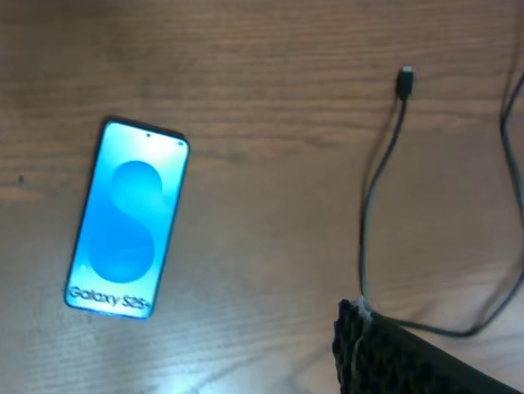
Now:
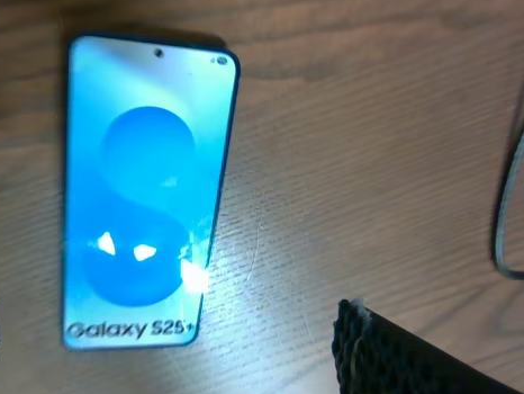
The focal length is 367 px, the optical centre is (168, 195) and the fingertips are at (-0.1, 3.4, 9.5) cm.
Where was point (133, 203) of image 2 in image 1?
[124, 214]
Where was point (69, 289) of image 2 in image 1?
[75, 262]
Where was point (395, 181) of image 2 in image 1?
[286, 231]
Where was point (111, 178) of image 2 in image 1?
[114, 197]
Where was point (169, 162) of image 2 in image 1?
[146, 192]
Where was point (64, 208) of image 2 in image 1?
[84, 212]
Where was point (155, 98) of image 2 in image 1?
[143, 157]
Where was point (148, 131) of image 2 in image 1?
[137, 173]
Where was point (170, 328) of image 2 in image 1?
[134, 303]
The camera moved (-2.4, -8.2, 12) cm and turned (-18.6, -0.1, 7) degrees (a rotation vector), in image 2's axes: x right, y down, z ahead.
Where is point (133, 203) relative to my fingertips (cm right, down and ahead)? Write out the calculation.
In image 1: (124, 214)
Lens distortion: small
Without the rotation = (124, 214) rotated by (18.6, 0.1, -7) degrees = (118, 98)
Parallax in y = 98 − 203 = -105 px
Pixels from centre = 98 − 195 = -97 px
Depth = (focal length × move down − pixels from centre × move ahead) / parallax = (367 × (-8.2) − (-97) × 12) / (-105) = (-3009.4 − (-1164)) / (-105) = -1845.4 / (-105) = 17.6 cm
Right of the camera = (x − centre x) × depth / focal length = (133 − 168) × 17.6 / 367 = -1.7 cm
Down from the camera = (y − centre y) × depth / focal length = (203 − 195) × 17.6 / 367 = 0.4 cm
Offset = (right, down, depth) − fingertips = (-1.7, 0.4, 17.6) − (-0.1, 3.4, 9.5) = (-1.6, -3.0, 8.1) cm
Between the fingers? no
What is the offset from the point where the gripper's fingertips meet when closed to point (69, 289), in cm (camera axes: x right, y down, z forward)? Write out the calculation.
In image 1: (75, 262)
Lens distortion: small
Without the rotation = (75, 262) rotated by (18.6, 0.1, -7) degrees = (78, 153)
Parallax in y = 153 − 289 = -136 px
Pixels from centre = 153 − 195 = -42 px
Depth = (focal length × move down − pixels from centre × move ahead) / parallax = (367 × (-8.2) − (-42) × 12) / (-136) = (-3009.4 − (-504)) / (-136) = -2505.4 / (-136) = 18.4 cm
Right of the camera = (x − centre x) × depth / focal length = (69 − 168) × 18.4 / 367 = -5.0 cm
Down from the camera = (y − centre y) × depth / focal length = (289 − 195) × 18.4 / 367 = 4.7 cm
Offset = (right, down, depth) − fingertips = (-5.0, 4.7, 18.4) − (-0.1, 3.4, 9.5) = (-4.9, 1.3, 8.9) cm
Between the fingers? no
